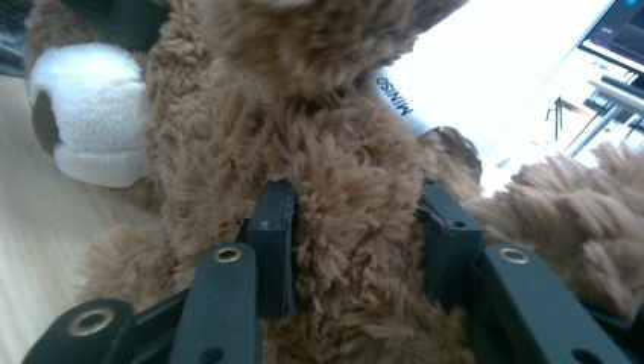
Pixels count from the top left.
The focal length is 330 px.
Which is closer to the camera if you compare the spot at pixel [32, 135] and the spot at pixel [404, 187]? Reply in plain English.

From the camera's viewpoint, the closer of the spot at pixel [32, 135] and the spot at pixel [404, 187] is the spot at pixel [404, 187].

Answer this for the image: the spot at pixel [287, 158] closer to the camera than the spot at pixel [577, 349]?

no

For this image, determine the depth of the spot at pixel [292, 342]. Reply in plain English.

In this image, the depth of the spot at pixel [292, 342] is roughly 8.0 cm.

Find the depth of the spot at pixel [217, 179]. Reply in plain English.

The spot at pixel [217, 179] lies at roughly 10.0 cm from the camera.

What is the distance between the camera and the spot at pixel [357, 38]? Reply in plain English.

The distance between the lens and the spot at pixel [357, 38] is 8.5 cm.

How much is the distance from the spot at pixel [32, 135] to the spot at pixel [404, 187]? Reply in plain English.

Between the spot at pixel [32, 135] and the spot at pixel [404, 187], the distance is 22.7 cm.

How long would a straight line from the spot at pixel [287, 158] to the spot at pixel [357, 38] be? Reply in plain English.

A string stretched from the spot at pixel [287, 158] to the spot at pixel [357, 38] would measure 3.6 cm.

